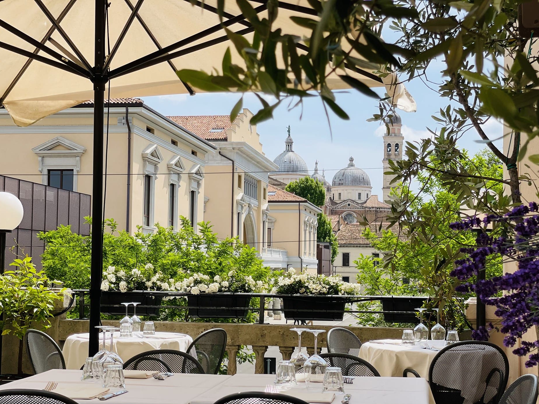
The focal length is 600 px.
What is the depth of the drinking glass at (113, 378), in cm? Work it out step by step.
Edges: (114, 363), (114, 390)
Real size ≈ 14.9 cm
Size in the image = 390 − 363 = 27 px
Depth = focal length × real size / size in the image = 600 × 14.9 / 27 = 331.1 cm
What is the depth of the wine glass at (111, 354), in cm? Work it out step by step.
Edges: (108, 326), (115, 364)
Real size ≈ 23.0 cm
Size in the image = √((115 − 108)² + (364 − 326)²) = 39 px
Depth = focal length × real size / size in the image = 600 × 23.0 / 39 = 353.8 cm
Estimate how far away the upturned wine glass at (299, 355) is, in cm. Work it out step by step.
Edges: (299, 327), (298, 368)
Real size ≈ 24.8 cm
Size in the image = √((299 − 298)² + (368 − 327)²) = 41 px
Depth = focal length × real size / size in the image = 600 × 24.8 / 41 = 362.9 cm
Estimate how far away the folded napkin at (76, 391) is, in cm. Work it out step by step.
Edges: (53, 390), (107, 391)
Real size ≈ 29.3 cm
Size in the image = √((107 − 53)² + (391 − 390)²) = 54 px
Depth = focal length × real size / size in the image = 600 × 29.3 / 54 = 325.6 cm
